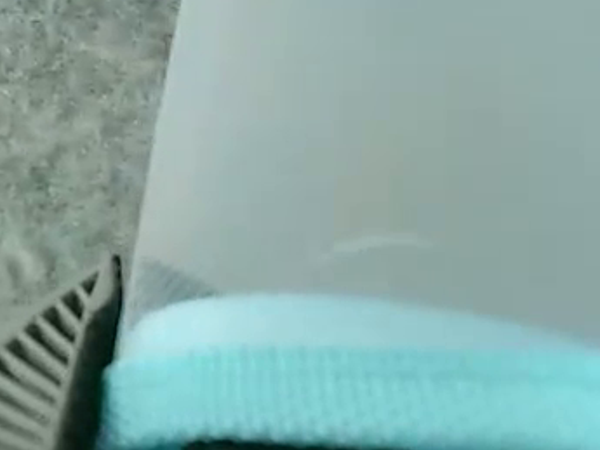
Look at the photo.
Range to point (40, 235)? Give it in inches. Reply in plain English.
The camera is 6 in from point (40, 235).
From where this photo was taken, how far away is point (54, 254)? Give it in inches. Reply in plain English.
Looks like 6 in.
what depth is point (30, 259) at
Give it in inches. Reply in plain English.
6 in or so.
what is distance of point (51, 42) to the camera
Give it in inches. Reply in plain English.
7 in from the camera.
